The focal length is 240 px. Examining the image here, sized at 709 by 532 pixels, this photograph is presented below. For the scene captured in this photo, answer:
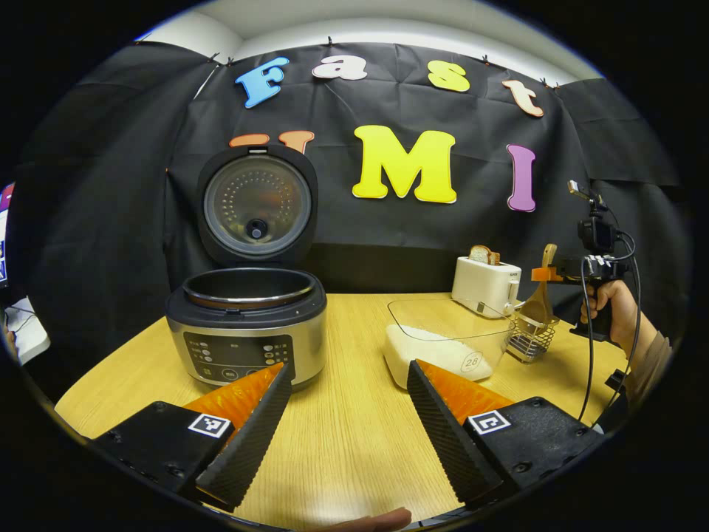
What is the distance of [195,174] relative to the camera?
63.3 cm

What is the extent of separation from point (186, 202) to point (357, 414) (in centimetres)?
86.4

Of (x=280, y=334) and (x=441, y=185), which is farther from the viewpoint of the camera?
(x=441, y=185)

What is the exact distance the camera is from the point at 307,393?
262 millimetres

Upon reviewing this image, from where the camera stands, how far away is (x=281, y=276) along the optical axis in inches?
14.98

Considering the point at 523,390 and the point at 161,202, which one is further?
the point at 161,202

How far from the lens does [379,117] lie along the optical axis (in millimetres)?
620

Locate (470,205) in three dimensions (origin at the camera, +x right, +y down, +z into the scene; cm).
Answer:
(36.7, -21.9, 65.3)

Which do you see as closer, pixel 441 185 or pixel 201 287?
pixel 201 287

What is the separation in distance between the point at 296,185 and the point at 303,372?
31.8 cm

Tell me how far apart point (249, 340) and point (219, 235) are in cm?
25.4

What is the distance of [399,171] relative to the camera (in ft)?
2.139

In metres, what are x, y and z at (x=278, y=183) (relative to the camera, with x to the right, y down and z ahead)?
(-0.127, -0.156, 0.354)

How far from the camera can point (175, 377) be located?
23.2 cm

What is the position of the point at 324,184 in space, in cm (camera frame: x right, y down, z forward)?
(-9.1, -28.4, 67.4)

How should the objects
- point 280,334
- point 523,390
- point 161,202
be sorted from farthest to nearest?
point 161,202 > point 523,390 > point 280,334

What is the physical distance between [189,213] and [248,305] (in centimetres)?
69.4

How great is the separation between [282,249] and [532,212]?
2.704 ft

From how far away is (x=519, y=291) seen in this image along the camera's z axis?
723mm

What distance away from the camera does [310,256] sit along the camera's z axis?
70.3cm

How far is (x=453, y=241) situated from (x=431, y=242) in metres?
0.072

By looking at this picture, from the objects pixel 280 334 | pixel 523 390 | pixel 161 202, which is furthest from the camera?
pixel 161 202

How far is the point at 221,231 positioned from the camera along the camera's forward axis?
36.2 centimetres
